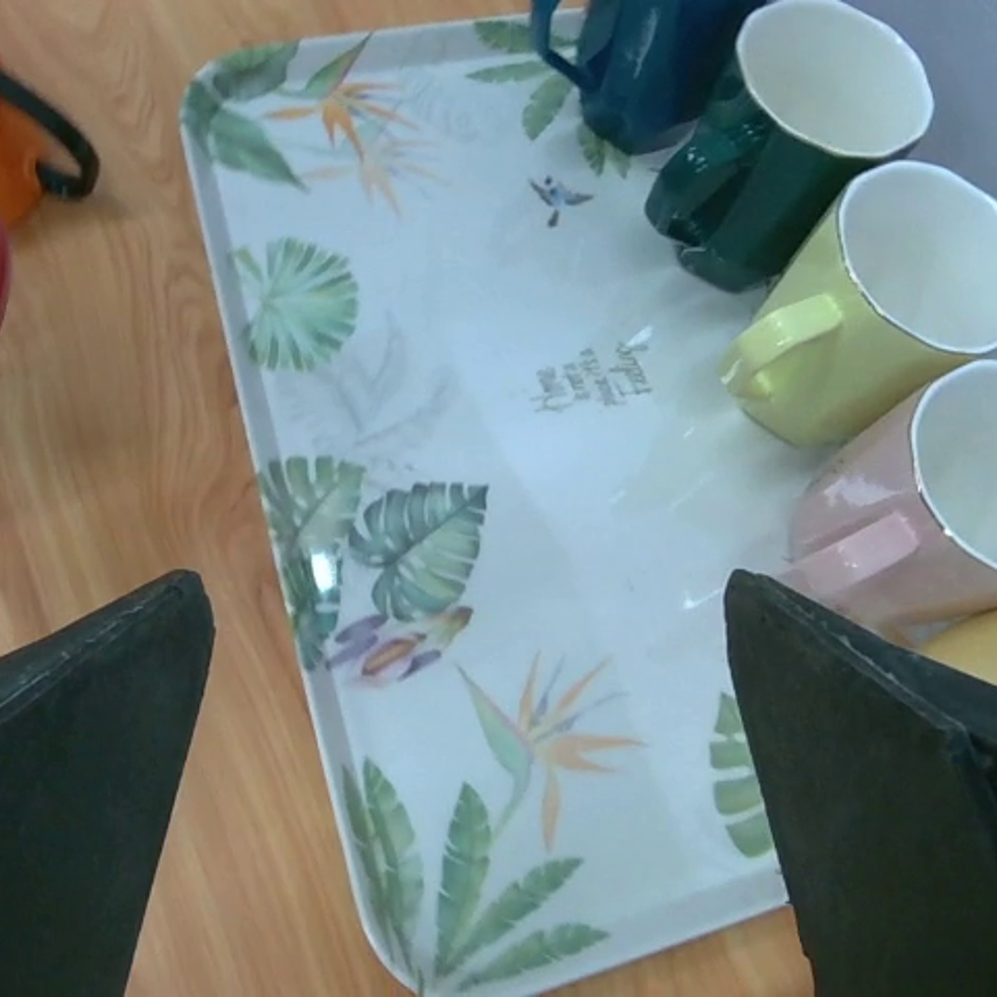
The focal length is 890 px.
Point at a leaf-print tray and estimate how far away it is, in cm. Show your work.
Pixel: (524, 487)
Edges: (277, 547), (763, 434)
Size in pixels = sqrt((763 - 277)^2 + (547 - 434)^2) = 499 px
Physical size ≈ 22.9 cm
Distance from the camera = focal length * physical size / size in pixels = 890 * 22.9 / 499 = 40.8 cm
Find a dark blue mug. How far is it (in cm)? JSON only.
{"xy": [657, 42], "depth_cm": 39.8}
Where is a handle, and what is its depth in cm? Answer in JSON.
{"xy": [65, 185], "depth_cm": 40.8}
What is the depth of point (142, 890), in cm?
12.2
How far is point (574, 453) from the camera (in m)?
0.41
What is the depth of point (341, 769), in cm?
34.6
